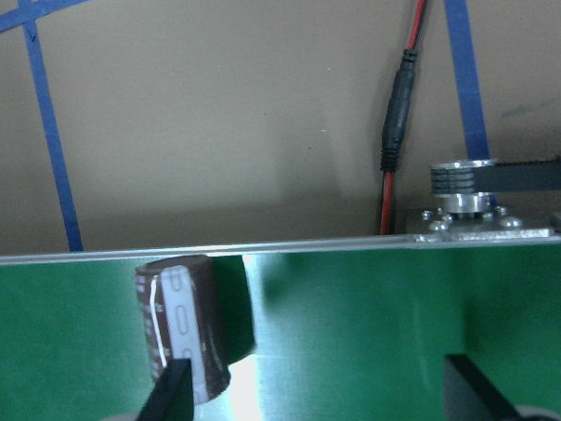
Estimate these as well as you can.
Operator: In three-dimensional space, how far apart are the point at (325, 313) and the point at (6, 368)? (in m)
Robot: roughly 0.171 m
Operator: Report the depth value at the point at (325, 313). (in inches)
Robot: roughly 6.7 in
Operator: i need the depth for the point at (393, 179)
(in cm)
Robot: roughly 22.3 cm
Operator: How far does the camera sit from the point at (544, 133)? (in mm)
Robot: roughly 203 mm
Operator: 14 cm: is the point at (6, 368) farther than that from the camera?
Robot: yes
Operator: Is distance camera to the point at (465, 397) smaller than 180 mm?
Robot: yes
